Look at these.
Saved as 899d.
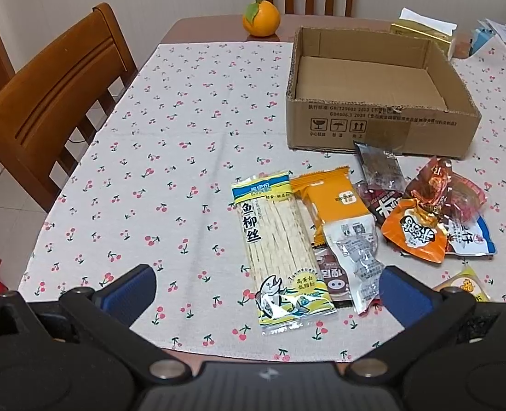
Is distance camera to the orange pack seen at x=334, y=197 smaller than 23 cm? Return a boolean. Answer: False
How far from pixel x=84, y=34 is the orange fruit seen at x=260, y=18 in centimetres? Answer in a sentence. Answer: They're about 35.4 cm apart.
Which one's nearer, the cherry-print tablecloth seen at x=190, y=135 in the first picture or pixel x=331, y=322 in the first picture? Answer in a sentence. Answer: Pixel x=331, y=322 in the first picture is the nearer one.
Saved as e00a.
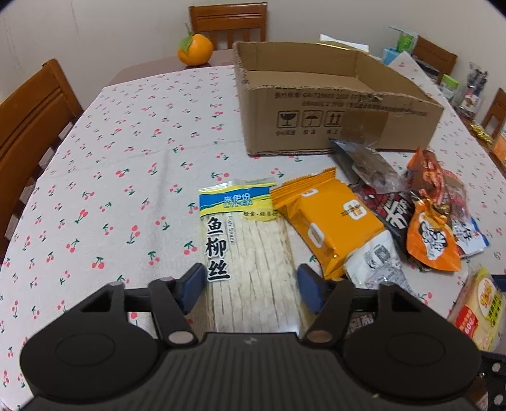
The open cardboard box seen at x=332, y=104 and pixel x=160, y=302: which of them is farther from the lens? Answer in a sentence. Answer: The farther one is the open cardboard box seen at x=332, y=104.
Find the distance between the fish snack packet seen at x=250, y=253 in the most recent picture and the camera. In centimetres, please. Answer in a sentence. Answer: Its depth is about 16.5 cm.
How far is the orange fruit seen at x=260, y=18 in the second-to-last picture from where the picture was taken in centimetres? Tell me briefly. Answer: Maybe 62.4 cm.
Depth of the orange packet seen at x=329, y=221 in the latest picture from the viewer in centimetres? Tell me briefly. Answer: Approximately 15.8 cm.
